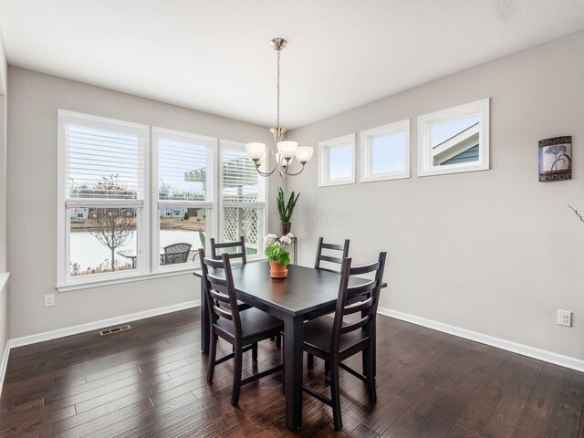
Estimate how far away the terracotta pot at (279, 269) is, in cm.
259.2
